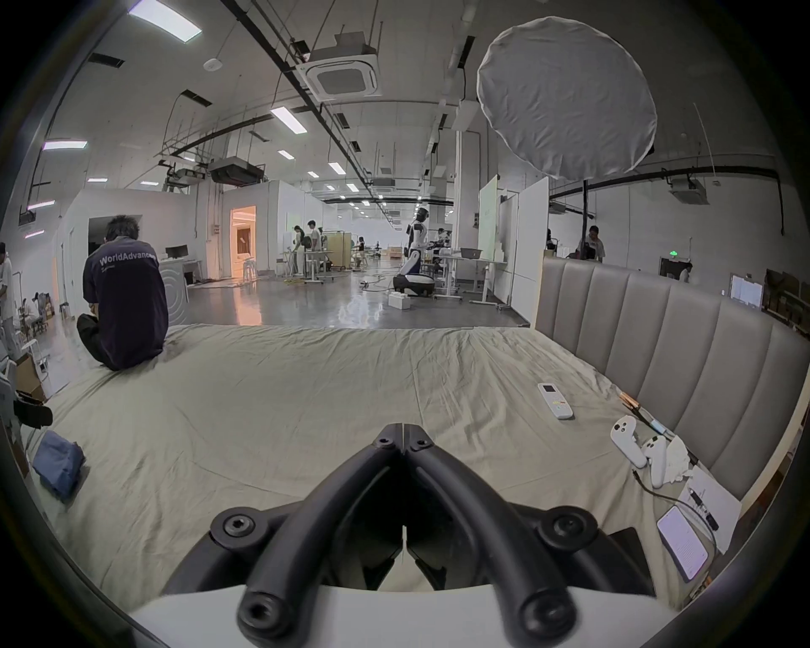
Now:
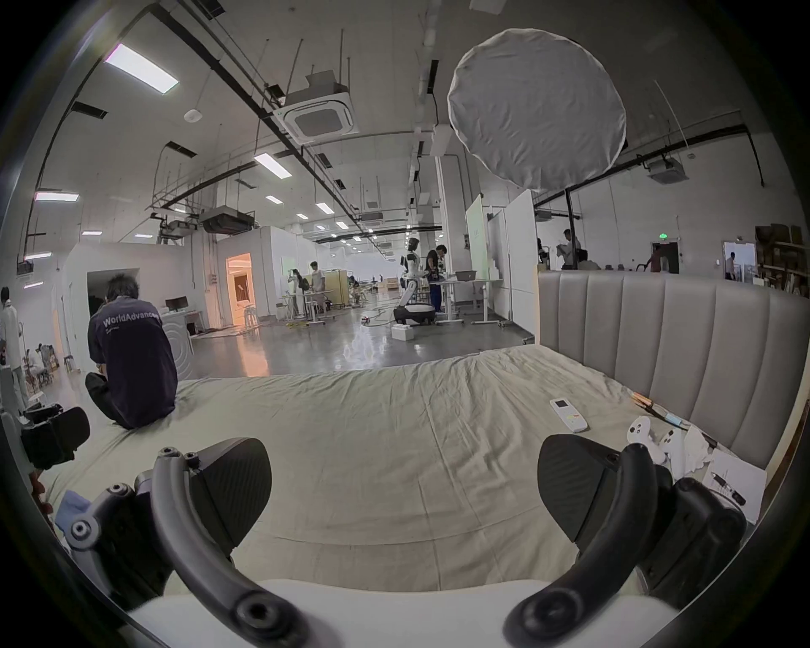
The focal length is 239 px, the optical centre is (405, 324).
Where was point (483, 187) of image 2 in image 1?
[501, 169]
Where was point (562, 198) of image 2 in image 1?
[579, 194]
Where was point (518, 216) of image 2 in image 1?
[532, 203]
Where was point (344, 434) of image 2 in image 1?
[327, 388]
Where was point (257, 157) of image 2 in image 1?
[274, 110]
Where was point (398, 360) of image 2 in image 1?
[392, 326]
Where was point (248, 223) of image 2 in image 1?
[257, 176]
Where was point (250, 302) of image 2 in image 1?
[251, 255]
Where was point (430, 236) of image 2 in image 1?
[440, 211]
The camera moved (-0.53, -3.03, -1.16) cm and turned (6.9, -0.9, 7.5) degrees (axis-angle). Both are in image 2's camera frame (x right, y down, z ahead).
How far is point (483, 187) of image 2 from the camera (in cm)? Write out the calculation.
In image 1: (501, 169)
Lens distortion: too large to triangulate
Depth ≈ 599.9 cm
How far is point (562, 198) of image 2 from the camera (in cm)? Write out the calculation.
In image 1: (579, 194)
Lens distortion: too large to triangulate
Depth ≈ 679.3 cm
